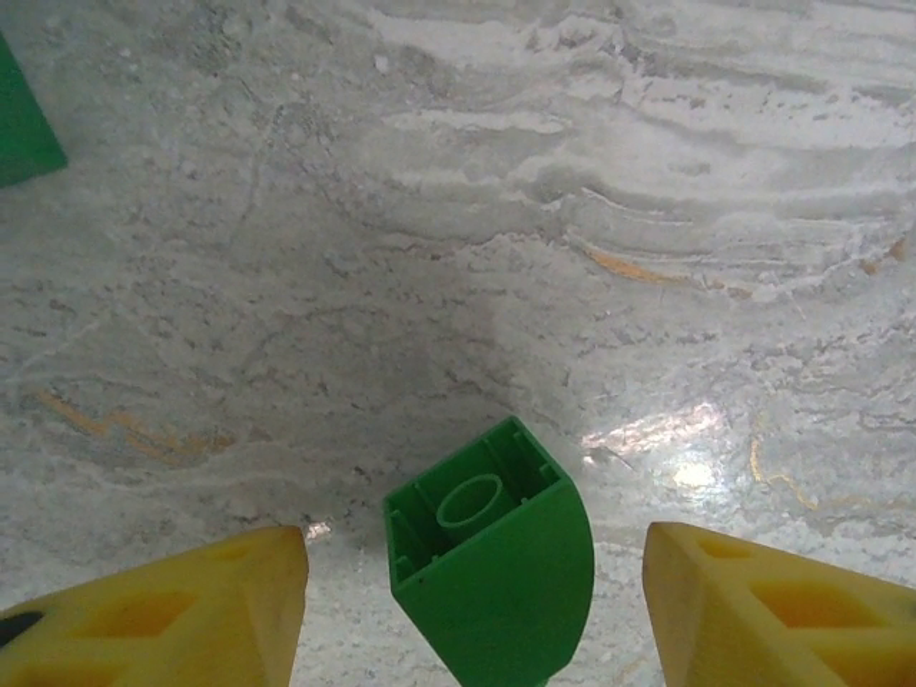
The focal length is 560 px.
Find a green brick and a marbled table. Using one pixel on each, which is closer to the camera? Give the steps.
Green brick: at (494, 573), depth: about 8.1 cm
Marbled table: at (573, 215), depth: about 10.8 cm
Depths: 8.1 < 10.8
Closer to the camera: green brick
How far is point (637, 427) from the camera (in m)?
0.12
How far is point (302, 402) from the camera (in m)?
0.10
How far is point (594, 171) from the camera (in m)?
0.11
